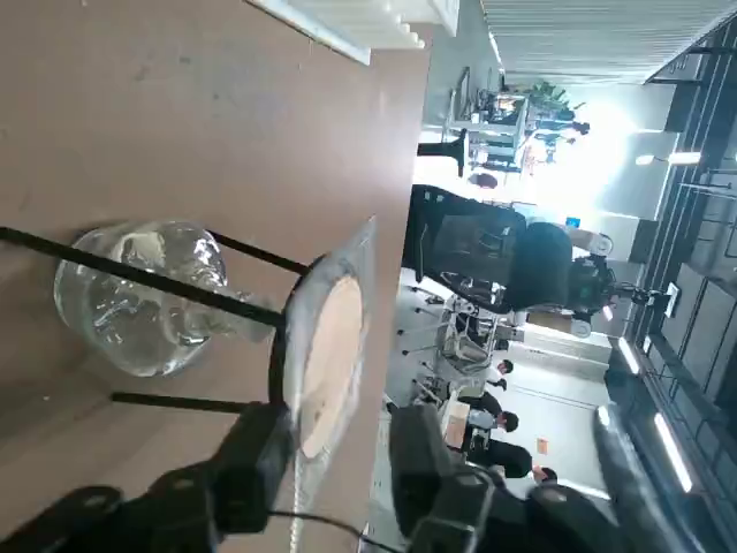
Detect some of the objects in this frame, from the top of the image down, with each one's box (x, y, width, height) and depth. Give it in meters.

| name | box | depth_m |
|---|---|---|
| black office chair | [402, 185, 170, 128] | 1.788 |
| wire gauze mat | [283, 218, 92, 295] | 0.191 |
| clear glass flask | [54, 221, 217, 156] | 0.203 |
| black metal tripod stand | [0, 227, 314, 185] | 0.169 |

